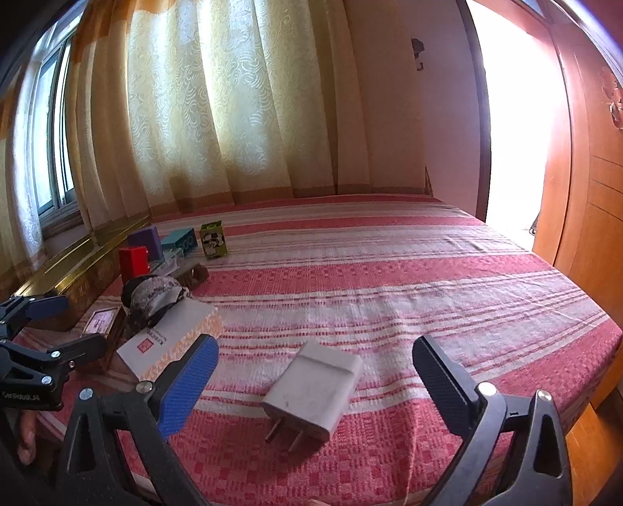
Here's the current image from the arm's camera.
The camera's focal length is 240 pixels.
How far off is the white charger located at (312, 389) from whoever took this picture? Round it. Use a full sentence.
From where the picture was taken, the white charger located at (312, 389) is about 11 cm away.
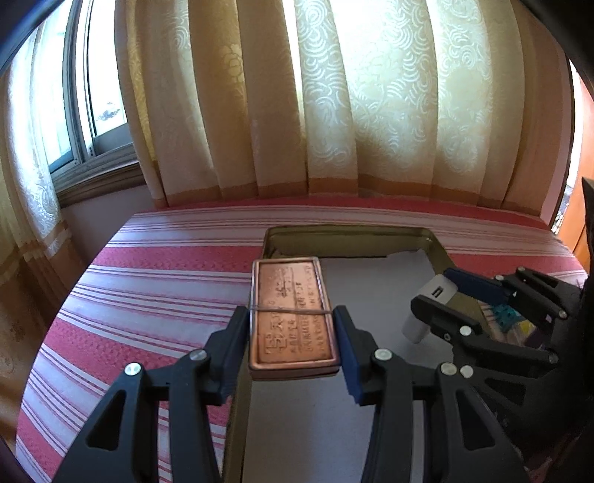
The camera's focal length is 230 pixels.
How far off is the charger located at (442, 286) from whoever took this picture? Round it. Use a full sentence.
From where the picture was taken, the charger located at (442, 286) is about 14 cm away.
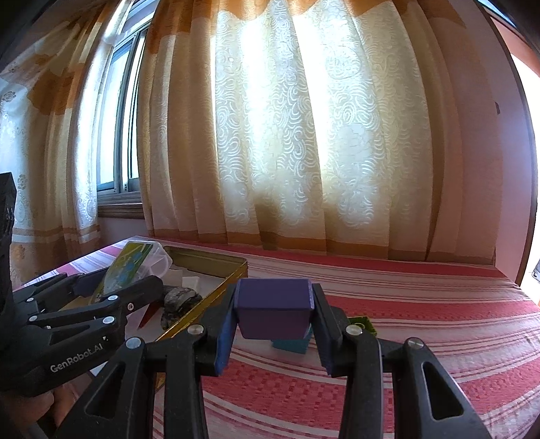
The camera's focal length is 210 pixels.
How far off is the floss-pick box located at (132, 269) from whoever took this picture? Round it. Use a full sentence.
From where the picture was taken, the floss-pick box located at (132, 269) is about 13 cm away.
